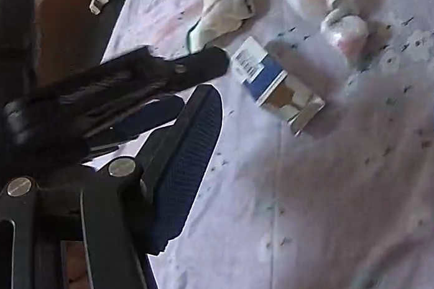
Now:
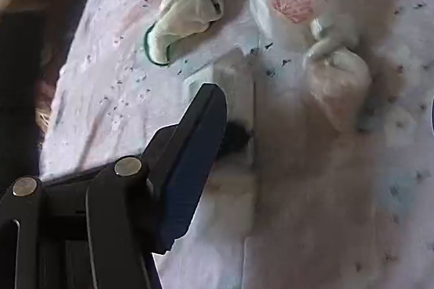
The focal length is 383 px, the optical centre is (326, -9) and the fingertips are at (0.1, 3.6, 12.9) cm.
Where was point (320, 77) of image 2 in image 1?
[334, 32]
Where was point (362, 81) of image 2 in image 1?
[362, 31]
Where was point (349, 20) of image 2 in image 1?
out of view
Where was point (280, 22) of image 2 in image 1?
out of view
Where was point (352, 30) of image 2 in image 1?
[355, 4]
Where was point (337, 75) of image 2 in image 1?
[346, 29]
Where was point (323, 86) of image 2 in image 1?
[336, 37]
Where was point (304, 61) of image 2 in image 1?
[323, 25]
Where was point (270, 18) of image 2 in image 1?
out of view
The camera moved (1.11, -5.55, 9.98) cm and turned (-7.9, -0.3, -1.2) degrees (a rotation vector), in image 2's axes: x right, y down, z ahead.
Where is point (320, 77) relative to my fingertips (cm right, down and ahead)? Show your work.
In image 1: (334, 32)
Lens distortion: small
With the camera's turn undone = (334, 32) rotated by (7.9, 0.3, 1.2) degrees = (336, -21)
Disparity in y = -21 - 77 = -98 px
Pixels from centre = -21 - (-9) = -12 px
Depth = (focal length × move down - pixels from centre × move ahead) / disparity = (383 × (-5.55) - (-12) × 9.98) / (-98) = (-2125.65 - (-119.76)) / (-98) = -2005.89 / (-98) = 20.5 cm
Right of the camera = (x - centre x) × depth / focal length = (320 - 326) × 20.5 / 383 = -0.3 cm
Down from the camera = (y - centre y) × depth / focal length = (77 - (-9)) × 20.5 / 383 = 4.6 cm
From the fingertips = (right, down, depth) - fingertips = (-0.3, 4.6, 20.5) - (0.1, 3.6, 12.9) = (-0.4, 1.0, 7.6) cm
Between the fingers? no
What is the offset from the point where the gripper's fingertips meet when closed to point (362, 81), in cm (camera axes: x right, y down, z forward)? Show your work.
In image 1: (362, 31)
Lens distortion: small
With the camera's turn undone = (362, 31) rotated by (7.9, 0.3, 1.2) degrees = (364, -21)
Disparity in y = -21 - 81 = -102 px
Pixels from centre = -21 - (-9) = -12 px
Depth = (focal length × move down - pixels from centre × move ahead) / disparity = (383 × (-5.55) - (-12) × 9.98) / (-102) = (-2125.65 - (-119.76)) / (-102) = -2005.89 / (-102) = 19.7 cm
Right of the camera = (x - centre x) × depth / focal length = (362 - 326) × 19.7 / 383 = 1.9 cm
Down from the camera = (y - centre y) × depth / focal length = (81 - (-9)) × 19.7 / 383 = 4.6 cm
From the fingertips = (right, down, depth) - fingertips = (1.9, 4.6, 19.7) - (0.1, 3.6, 12.9) = (1.8, 1.0, 6.8) cm
Between the fingers? no
